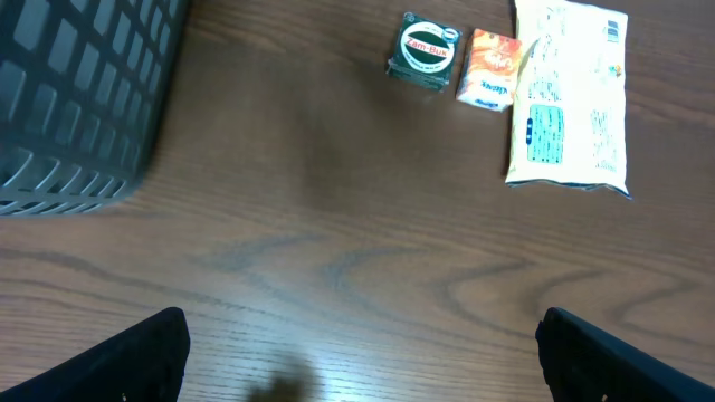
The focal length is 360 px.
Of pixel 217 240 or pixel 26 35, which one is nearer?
pixel 26 35

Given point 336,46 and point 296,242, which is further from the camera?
point 336,46

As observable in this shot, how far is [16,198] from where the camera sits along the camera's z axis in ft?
0.636

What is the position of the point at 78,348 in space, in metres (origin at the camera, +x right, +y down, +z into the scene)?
(-0.246, 0.129, 0.314)

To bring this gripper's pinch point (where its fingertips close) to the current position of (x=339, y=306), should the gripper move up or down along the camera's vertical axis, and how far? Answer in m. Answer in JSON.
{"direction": "down", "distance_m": 0.065}

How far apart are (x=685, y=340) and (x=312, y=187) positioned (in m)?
0.423

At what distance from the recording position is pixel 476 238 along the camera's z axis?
0.368 metres

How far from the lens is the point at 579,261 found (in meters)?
0.378

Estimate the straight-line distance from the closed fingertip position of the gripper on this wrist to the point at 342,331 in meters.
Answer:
0.262

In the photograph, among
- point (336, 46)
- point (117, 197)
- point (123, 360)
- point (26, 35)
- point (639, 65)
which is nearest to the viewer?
point (123, 360)

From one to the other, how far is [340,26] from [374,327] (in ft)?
1.016

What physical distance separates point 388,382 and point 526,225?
210 millimetres

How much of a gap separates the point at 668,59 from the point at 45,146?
1.955 ft

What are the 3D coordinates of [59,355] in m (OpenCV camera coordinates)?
(-0.261, 0.133, 0.311)

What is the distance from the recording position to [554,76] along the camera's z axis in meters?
0.367

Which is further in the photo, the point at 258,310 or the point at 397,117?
the point at 397,117

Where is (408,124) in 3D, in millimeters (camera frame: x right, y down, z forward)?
(50, -80, 376)

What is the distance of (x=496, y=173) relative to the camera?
38.0 centimetres

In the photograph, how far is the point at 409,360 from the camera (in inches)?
13.58

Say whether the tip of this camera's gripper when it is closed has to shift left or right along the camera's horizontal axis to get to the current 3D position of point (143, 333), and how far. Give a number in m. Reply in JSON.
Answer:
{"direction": "left", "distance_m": 0.048}

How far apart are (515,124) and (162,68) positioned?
13.12 inches

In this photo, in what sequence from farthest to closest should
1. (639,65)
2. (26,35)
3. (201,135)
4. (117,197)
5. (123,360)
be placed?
1. (639,65)
2. (201,135)
3. (117,197)
4. (26,35)
5. (123,360)

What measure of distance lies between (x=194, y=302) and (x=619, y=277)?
429mm

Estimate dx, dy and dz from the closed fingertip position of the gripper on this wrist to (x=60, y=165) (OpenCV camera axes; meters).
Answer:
(-0.170, -0.054, 0.109)

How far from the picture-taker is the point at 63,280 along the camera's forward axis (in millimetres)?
319

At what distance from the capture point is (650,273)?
386 mm

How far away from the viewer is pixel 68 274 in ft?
1.051
